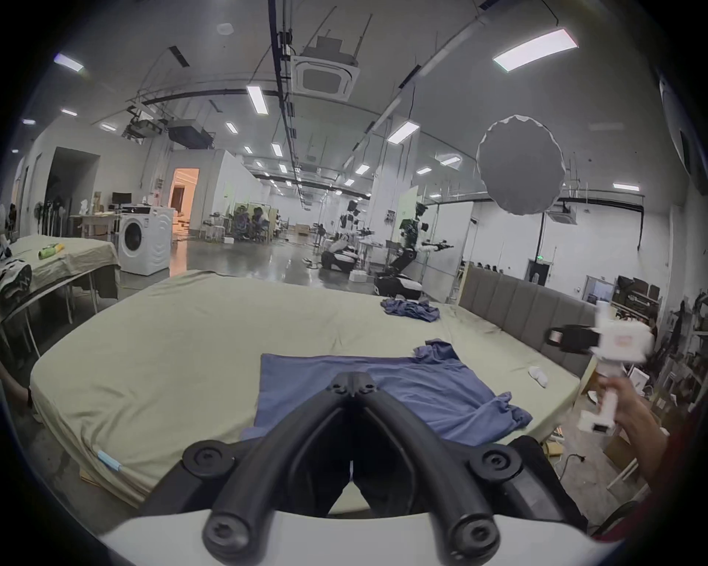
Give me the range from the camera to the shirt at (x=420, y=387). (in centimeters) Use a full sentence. The estimated depth of the shirt at (x=420, y=387) from the camera is 48.5 cm.
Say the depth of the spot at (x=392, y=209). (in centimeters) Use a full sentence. The image puts the spot at (x=392, y=209) at a depth of 628.5 cm.
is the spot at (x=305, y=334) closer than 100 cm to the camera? yep
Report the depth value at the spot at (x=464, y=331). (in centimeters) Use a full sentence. The depth of the spot at (x=464, y=331) is 98.6 cm.
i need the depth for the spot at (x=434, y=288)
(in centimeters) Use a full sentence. From the lens, the spot at (x=434, y=288) is about 353.8 cm away.
